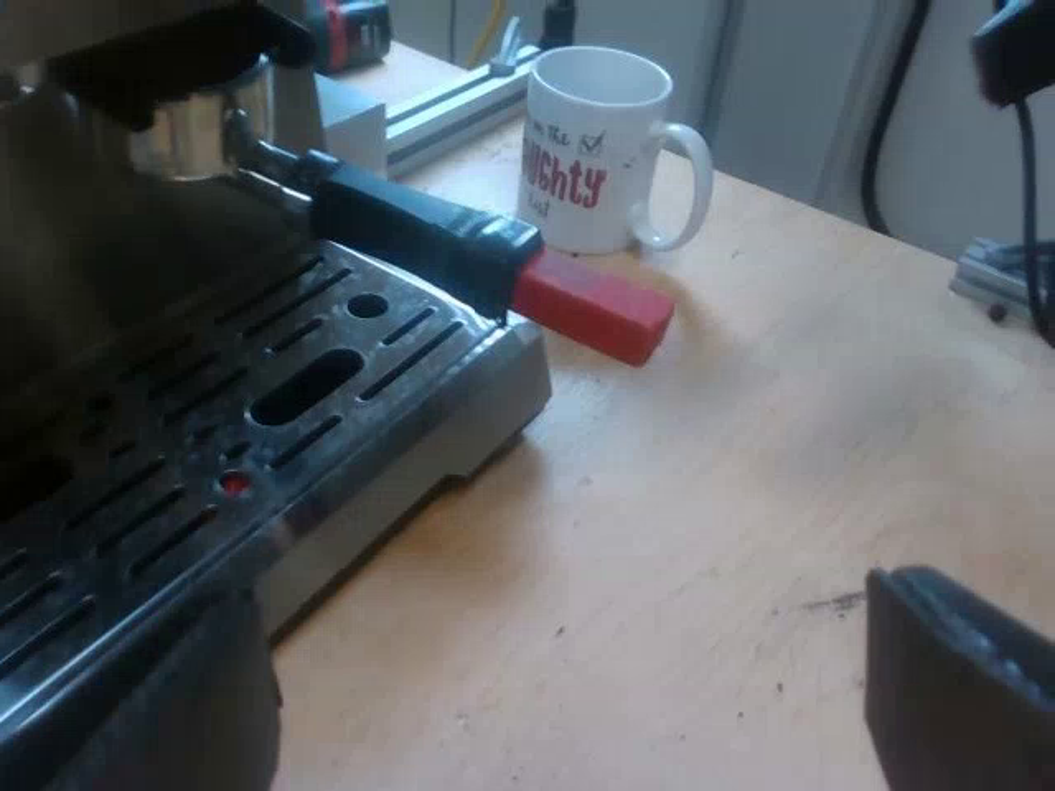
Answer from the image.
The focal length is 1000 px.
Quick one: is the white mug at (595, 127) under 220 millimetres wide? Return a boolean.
True
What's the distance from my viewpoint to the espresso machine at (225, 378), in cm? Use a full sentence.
The espresso machine at (225, 378) appears at a camera distance of 39.5 centimetres.
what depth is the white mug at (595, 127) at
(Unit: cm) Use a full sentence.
The z-distance from the camera to the white mug at (595, 127) is 53.9 centimetres.
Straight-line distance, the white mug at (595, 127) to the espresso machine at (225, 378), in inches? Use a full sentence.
The actual distance between the white mug at (595, 127) and the espresso machine at (225, 378) is close to 10.0 inches.
